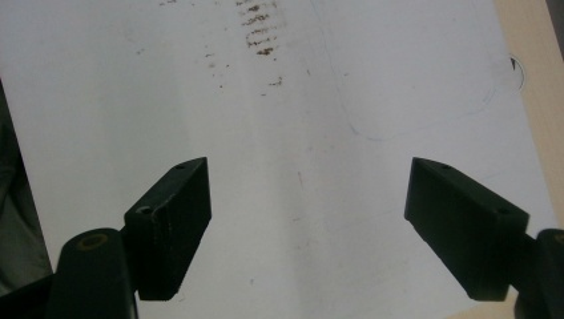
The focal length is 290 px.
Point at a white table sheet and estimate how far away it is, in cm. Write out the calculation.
Pixel: (299, 100)
Edges: (24, 159), (538, 159)
Apparent span = 538 − 24 = 514 px
True span ≈ 51.9 cm
Distance from the camera = focal length × true span ÷ apparent span = 290 × 51.9 ÷ 514 = 29.3 cm
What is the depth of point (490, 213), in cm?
6.8
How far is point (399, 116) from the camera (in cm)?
30.1
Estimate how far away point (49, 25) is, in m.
0.265
